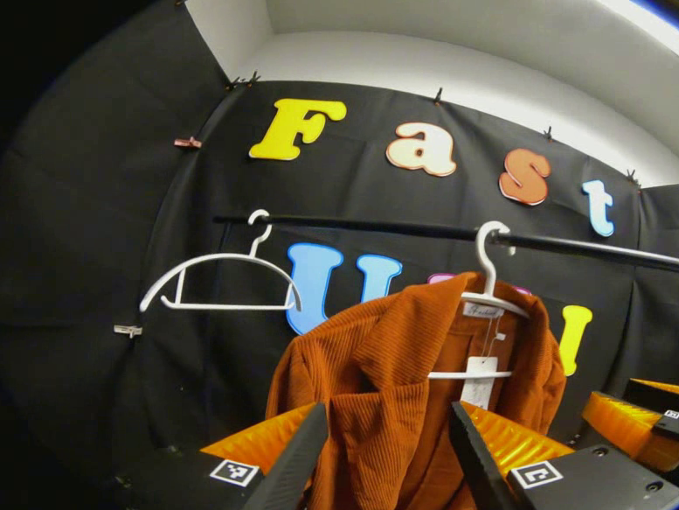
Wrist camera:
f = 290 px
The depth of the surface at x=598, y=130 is 1.036 m.
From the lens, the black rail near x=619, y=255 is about 0.173 m away.
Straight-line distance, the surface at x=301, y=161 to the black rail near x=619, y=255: 0.848 m.
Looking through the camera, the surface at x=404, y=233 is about 0.321 m away.
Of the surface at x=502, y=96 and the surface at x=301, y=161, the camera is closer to the surface at x=301, y=161.
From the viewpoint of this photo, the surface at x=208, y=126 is 0.926 m away.
